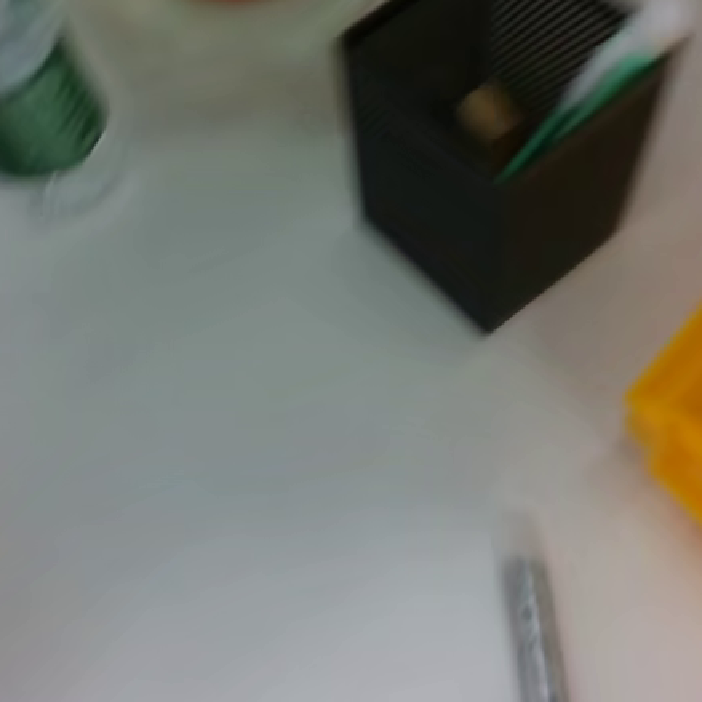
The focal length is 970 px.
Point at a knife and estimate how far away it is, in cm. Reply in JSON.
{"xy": [534, 638], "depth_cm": 30.8}
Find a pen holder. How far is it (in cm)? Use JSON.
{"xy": [502, 141], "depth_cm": 36.1}
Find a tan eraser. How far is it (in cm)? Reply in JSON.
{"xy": [486, 112], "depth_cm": 36.4}
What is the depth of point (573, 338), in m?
0.35
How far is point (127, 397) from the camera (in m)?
0.36
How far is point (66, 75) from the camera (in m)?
0.34
